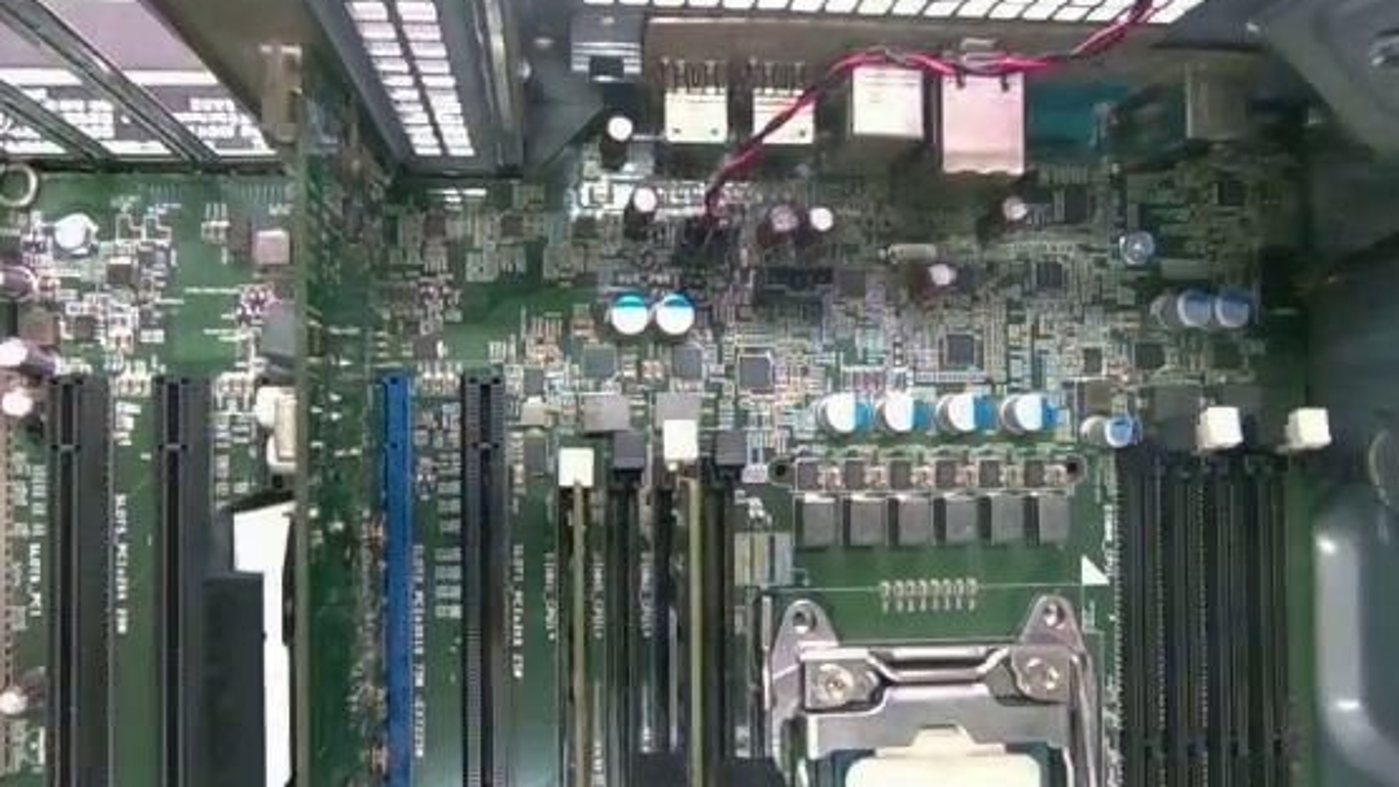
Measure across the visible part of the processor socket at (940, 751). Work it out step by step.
Actual size ≈ 7.2 cm
Endpoints: (773, 753), (1100, 750)
Size in the image = sqrt((1100 - 773)^2 + (753 - 750)^2) = 327 px
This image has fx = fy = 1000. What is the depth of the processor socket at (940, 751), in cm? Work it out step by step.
Depth = focal length * actual size / size in the image = 1000 * 7.2 / 327 = 22.0 cm
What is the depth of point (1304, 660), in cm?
22.5
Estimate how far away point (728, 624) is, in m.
0.212
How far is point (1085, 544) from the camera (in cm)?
22.2
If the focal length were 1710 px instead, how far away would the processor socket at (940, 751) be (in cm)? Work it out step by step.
Depth = focal length * actual size / size in the image = 1710 * 7.2 / 327 = 37.7 cm
